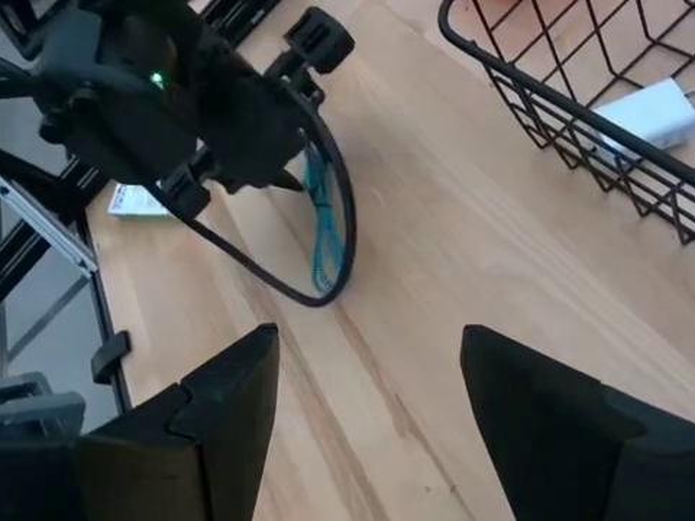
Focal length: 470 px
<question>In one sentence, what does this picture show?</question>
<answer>It shows a wooden tabletop seen from above your open gripper, with black robotic equipment on the left and a black wire basket at the upper right.</answer>
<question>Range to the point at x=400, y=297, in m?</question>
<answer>Roughly 0.333 m.</answer>
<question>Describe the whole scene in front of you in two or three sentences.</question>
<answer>My dark gripper fingers are at the bottom of the view, open above a light wooden tabletop. At the upper left is a black robotic device with a looping black cable, a bundle of teal cord and a small green light. A black wire basket at the upper right holds a white object and something reddish.</answer>
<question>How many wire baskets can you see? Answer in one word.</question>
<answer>One</answer>
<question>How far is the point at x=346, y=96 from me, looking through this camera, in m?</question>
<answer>Roughly 0.423 m.</answer>
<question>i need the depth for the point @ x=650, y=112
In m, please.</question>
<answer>Roughly 0.266 m.</answer>
